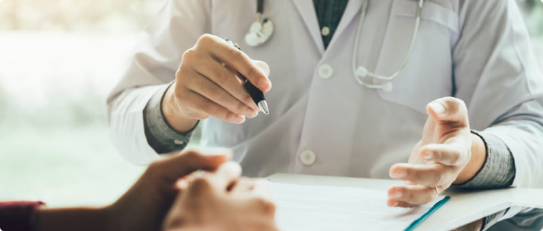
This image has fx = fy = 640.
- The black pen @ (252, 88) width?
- 0.012 meters.
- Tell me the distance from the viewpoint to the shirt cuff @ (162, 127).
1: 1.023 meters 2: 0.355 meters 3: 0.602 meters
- 1: 1.023 meters
